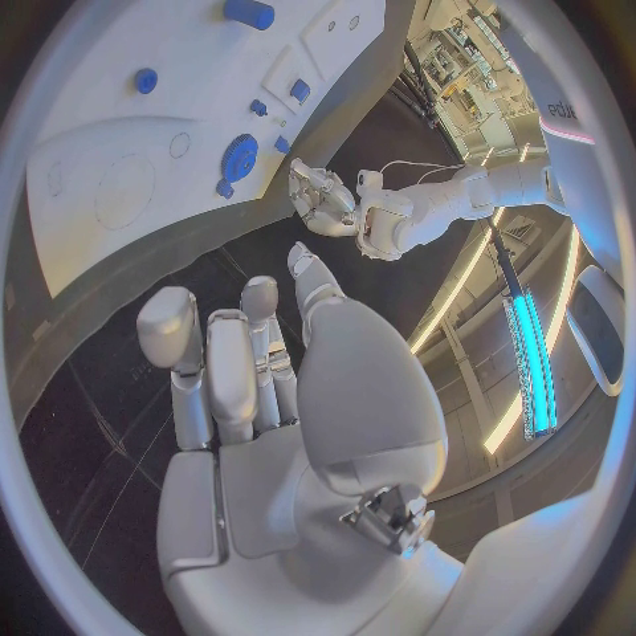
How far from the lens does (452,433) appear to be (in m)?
2.011

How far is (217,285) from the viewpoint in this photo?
2.834ft

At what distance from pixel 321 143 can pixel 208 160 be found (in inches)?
14.81

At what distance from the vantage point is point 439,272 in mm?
1170

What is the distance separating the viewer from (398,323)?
124.3cm

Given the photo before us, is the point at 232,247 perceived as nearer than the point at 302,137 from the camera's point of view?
No

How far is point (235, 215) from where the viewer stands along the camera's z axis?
0.335 m

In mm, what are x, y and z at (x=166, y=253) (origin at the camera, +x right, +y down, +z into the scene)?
(-218, -77, 210)

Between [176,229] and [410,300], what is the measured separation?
1363mm

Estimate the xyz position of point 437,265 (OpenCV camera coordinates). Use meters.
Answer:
(0.972, -0.323, 1.157)

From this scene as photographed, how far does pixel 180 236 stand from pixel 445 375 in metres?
3.170

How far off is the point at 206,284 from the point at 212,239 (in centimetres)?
61.2

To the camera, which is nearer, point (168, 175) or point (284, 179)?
point (168, 175)

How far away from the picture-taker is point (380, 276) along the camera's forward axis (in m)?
1.143

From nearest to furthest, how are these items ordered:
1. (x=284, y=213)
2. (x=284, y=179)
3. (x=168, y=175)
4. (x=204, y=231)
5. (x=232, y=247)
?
1. (x=168, y=175)
2. (x=204, y=231)
3. (x=284, y=179)
4. (x=284, y=213)
5. (x=232, y=247)

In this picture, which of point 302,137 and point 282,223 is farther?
point 282,223

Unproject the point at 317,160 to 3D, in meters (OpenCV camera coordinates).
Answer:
(0.019, -0.409, 0.498)

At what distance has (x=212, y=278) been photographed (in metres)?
0.848

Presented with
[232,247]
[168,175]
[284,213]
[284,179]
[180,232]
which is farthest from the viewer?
[232,247]

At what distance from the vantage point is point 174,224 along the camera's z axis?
191 millimetres

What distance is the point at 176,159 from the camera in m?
0.121

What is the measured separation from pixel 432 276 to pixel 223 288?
1.429 metres

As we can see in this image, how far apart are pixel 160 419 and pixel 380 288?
4.341ft
